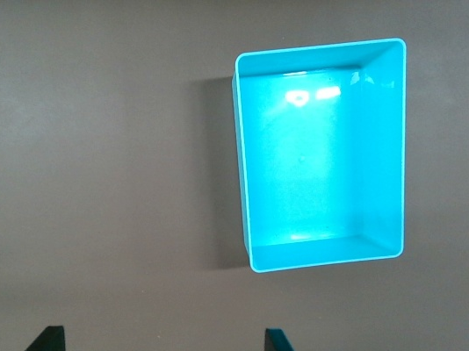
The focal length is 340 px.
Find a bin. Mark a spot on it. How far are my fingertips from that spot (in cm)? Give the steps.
Where the fingertips would meet: pixel (168, 335), depth ≈ 16.4 cm
Bin: pixel (386, 158), depth ≈ 53.1 cm
Ahead = object depth − fingertip depth = 53.1 − 16.4 = 36.7 cm
Right of the fingertips ≈ 31.9 cm
Down from the fingertips ≈ -14.4 cm
Straight-line distance = √(ahead² + right² + down²) = √(36.7² + 31.9² + (-14.4)²) = 50.7 cm
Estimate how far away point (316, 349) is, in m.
0.662
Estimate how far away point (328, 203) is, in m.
0.613
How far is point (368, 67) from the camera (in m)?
0.551
